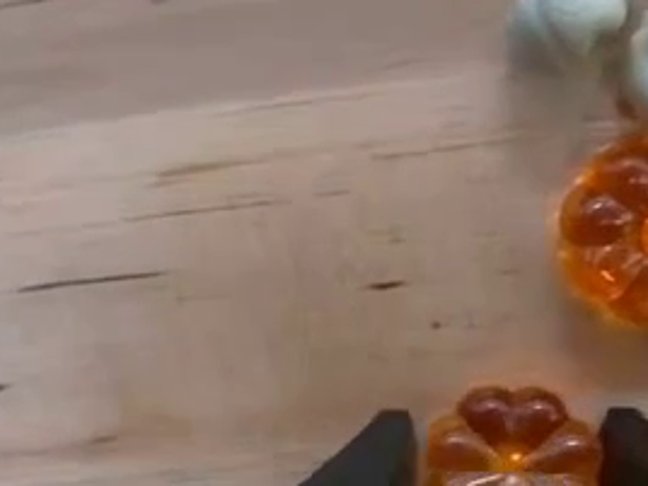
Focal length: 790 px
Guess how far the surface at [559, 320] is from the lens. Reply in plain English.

Somewhere near 0.098 meters.

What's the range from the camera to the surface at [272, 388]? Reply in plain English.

It's roughly 0.106 meters from the lens.

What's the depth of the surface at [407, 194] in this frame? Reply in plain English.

Close to 0.100 meters.

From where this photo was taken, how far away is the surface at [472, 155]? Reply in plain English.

That's 0.098 meters.

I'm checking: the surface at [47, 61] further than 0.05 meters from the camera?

Yes

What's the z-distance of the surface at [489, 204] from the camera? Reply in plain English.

Approximately 0.098 meters.

